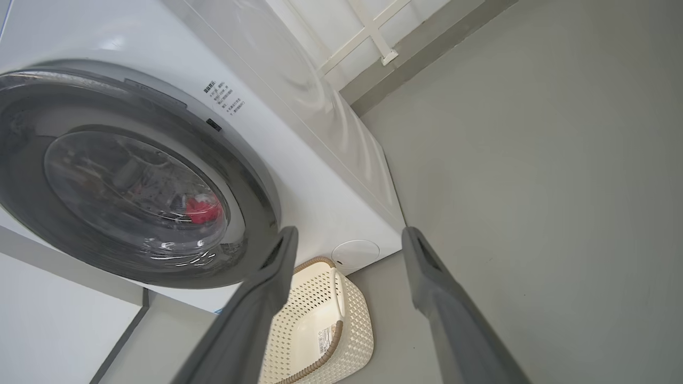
Q: Checking: how far is the point at column 277, row 70 from my camera right now (cm)?
A: 46.4 cm
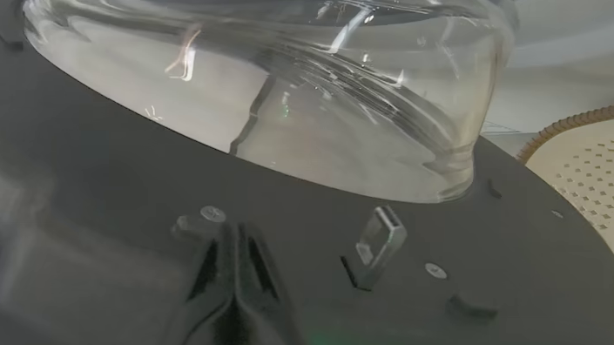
Q: Checking: how far is the point at column 603, row 83 from my camera right now (cm)?
A: 43.2 cm
